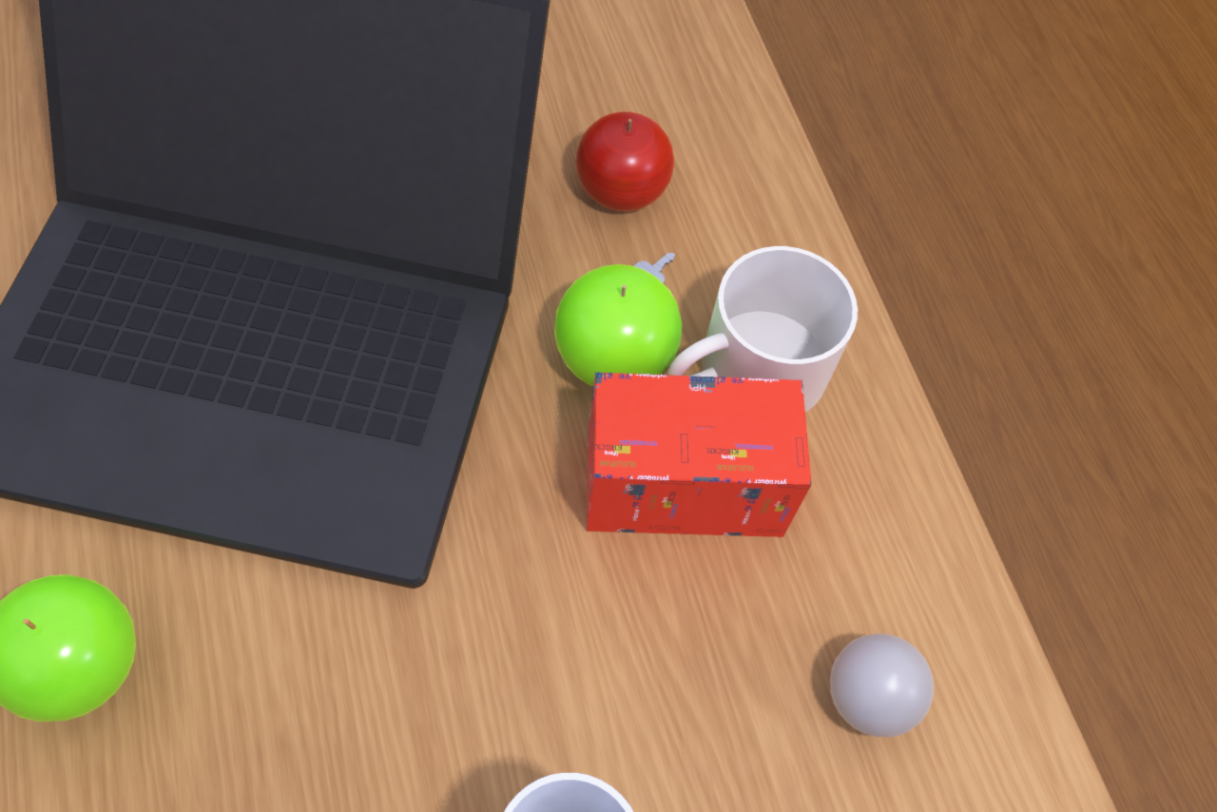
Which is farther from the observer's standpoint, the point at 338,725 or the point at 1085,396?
the point at 1085,396

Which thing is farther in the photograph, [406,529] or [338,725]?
[406,529]

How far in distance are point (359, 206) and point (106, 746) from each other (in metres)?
0.359

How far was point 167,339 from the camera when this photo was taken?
0.739 m

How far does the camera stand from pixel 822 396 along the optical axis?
0.767 meters

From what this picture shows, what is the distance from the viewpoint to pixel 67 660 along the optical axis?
1.924 ft

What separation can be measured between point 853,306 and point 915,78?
5.303 feet

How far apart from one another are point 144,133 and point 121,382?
16.5cm

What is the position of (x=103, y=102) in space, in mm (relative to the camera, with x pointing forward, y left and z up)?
(744, 326, 196)

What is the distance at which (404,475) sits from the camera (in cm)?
70.6

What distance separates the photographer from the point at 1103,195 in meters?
2.064

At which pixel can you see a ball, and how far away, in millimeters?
(881, 685), 620 millimeters

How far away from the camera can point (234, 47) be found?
0.714m

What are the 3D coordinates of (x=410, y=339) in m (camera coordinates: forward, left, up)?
(0.751, 0.129, 0.043)

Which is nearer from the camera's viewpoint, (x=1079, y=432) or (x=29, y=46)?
(x=29, y=46)

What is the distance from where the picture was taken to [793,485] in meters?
0.648

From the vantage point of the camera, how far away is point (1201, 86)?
7.258 ft

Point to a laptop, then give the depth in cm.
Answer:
(270, 269), 77.0 cm

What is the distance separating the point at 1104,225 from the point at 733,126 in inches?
55.06
